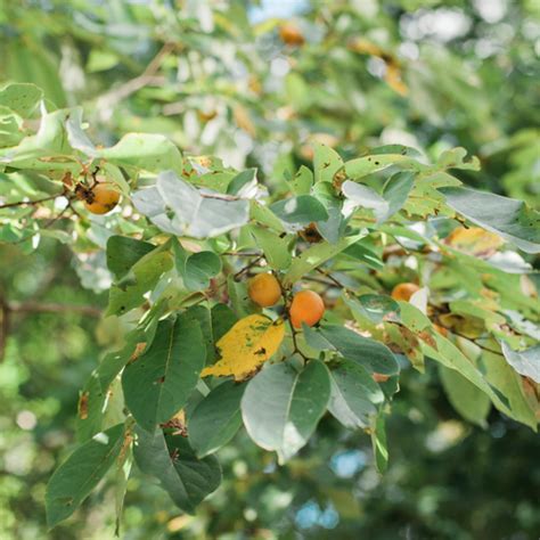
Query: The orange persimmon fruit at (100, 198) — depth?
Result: About 38.9 in
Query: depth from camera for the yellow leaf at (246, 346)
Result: About 37.5 in
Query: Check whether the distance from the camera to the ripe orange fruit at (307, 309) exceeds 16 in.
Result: Yes
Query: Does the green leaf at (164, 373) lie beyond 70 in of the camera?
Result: No
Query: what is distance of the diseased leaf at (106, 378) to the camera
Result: About 38.1 in
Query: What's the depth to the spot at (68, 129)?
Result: About 34.5 in
